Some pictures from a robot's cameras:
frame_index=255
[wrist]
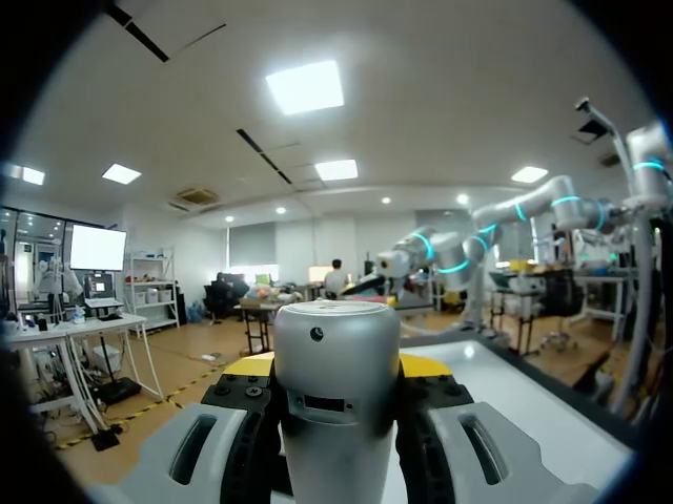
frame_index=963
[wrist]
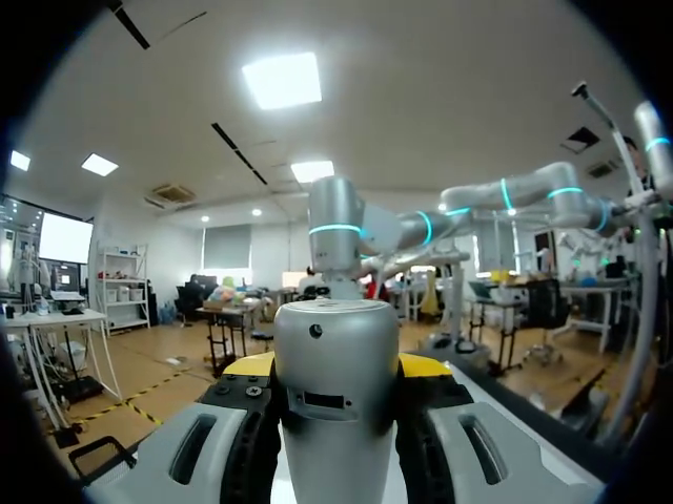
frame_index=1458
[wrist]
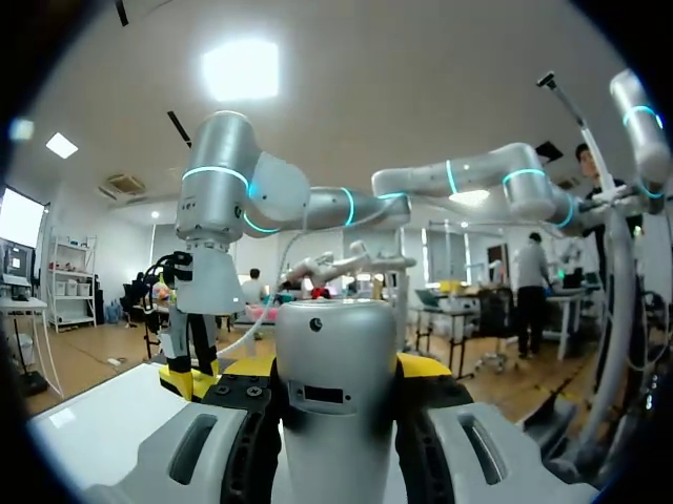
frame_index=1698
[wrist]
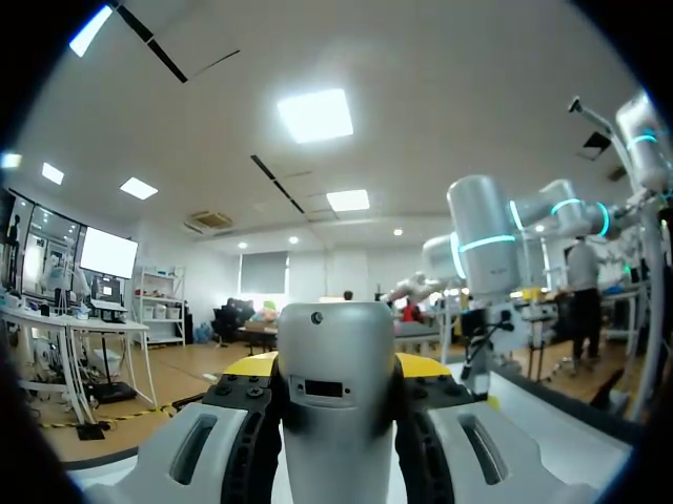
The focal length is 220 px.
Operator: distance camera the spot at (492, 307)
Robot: Looks like 0.27 meters.
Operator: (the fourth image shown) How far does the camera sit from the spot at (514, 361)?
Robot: Roughly 1.60 meters.
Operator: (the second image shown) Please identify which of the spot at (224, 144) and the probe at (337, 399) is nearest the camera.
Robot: The probe at (337, 399) is nearer the lens.
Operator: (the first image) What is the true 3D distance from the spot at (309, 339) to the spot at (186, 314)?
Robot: Estimated: 5.54 meters.
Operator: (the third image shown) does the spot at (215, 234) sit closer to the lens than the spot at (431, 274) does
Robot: yes
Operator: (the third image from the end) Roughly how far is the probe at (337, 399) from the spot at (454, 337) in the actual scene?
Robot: Somewhere around 2.38 meters.
